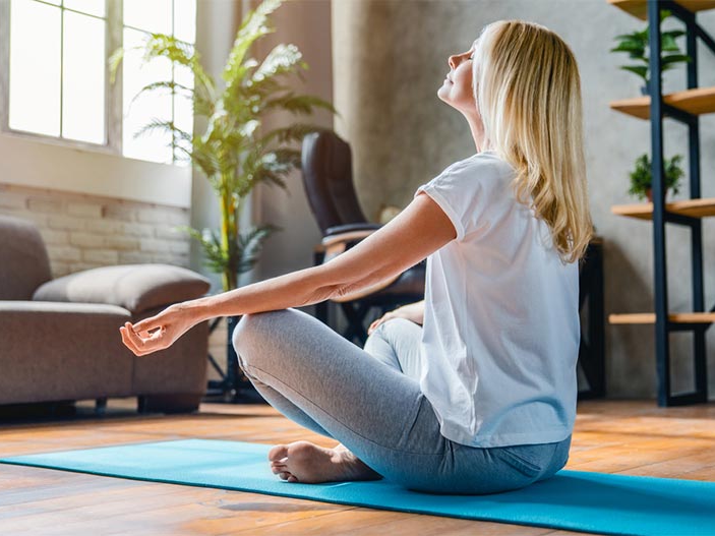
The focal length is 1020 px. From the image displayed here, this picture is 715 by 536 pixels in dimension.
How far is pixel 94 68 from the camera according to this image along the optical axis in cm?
470

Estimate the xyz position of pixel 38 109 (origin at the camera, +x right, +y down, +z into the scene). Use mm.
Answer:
(-1394, -693, 4428)

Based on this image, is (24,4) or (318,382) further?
(24,4)

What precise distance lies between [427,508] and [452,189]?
0.48m

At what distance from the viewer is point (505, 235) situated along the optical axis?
1.48m

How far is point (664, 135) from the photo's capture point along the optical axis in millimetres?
4572

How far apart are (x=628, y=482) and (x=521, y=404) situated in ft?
1.37

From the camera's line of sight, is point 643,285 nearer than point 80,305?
No

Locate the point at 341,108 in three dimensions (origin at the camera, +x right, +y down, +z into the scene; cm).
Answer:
(-9, -86, 548)

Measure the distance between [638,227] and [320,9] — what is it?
1966 mm

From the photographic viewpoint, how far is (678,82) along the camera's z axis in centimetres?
456

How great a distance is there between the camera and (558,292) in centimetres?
156

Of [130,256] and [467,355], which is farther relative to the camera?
[130,256]

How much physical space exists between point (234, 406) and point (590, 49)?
2346 mm

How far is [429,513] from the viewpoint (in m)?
1.50

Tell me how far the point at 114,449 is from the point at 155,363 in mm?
1210

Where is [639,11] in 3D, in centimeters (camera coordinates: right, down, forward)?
(117, -107, 425)

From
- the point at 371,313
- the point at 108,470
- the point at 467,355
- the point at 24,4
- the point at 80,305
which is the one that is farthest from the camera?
the point at 371,313

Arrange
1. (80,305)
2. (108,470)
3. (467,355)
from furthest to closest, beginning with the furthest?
(80,305) → (108,470) → (467,355)

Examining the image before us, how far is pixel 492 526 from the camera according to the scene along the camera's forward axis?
1403 mm

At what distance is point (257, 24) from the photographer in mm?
4480

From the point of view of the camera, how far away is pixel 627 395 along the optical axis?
461 cm

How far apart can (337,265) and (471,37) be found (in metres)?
3.91
